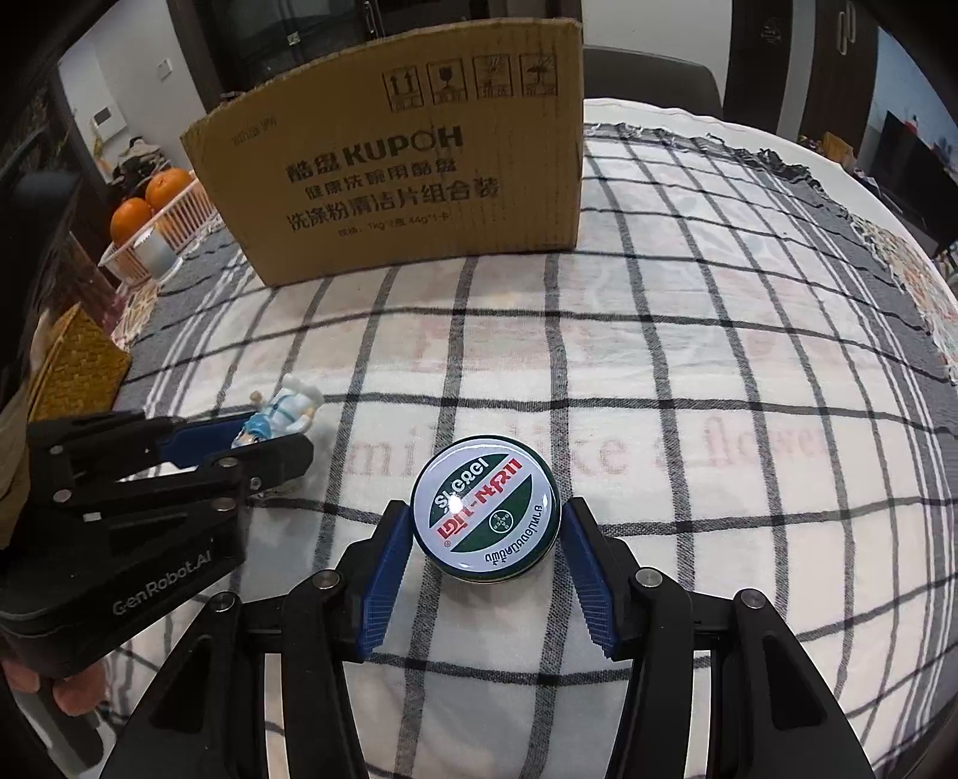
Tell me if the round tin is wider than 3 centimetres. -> Yes
